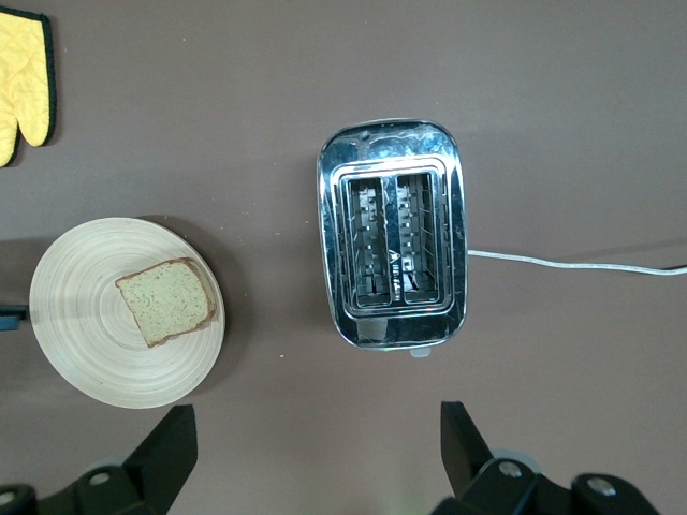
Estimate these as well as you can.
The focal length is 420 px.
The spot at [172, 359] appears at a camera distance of six hundred fifty-five millimetres.
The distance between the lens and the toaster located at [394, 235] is four hundred forty-six millimetres.
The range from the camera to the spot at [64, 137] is six hundred twenty-two millimetres.
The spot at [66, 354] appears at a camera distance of six hundred fifty-one millimetres.
